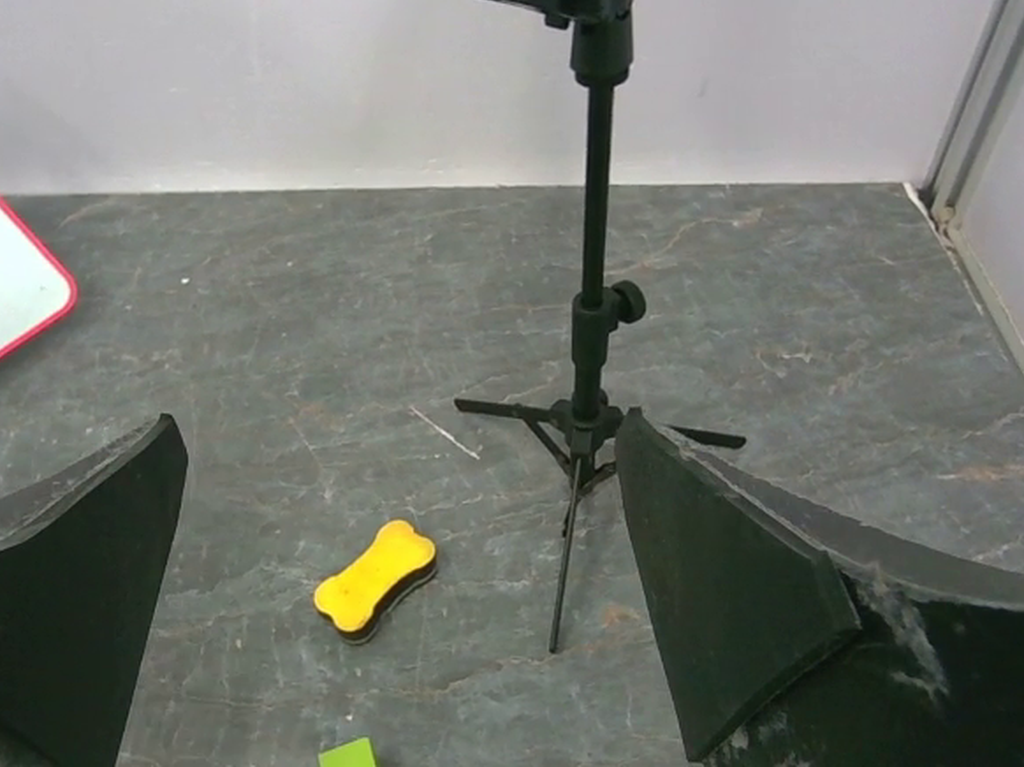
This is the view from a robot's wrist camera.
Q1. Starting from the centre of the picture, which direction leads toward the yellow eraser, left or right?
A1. left

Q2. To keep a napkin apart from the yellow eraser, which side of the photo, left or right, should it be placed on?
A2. right

